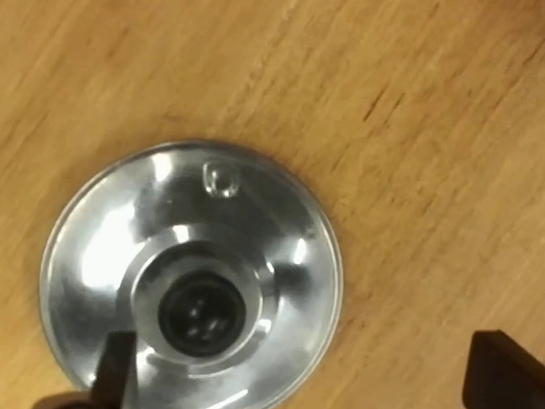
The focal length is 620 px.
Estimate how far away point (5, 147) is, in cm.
18.2
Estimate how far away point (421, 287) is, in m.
0.210
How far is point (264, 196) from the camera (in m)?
0.185
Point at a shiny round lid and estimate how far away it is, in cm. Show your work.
Position in the image: (192, 253)
Opposite edges: (67, 206), (317, 362)
Span in the image = √((317 − 67)² + (362 − 206)²) = 295 px
Real span ≈ 9.4 cm
Depth = focal length × real span ÷ span in the image = 620 × 9.4 ÷ 295 = 19.8 cm
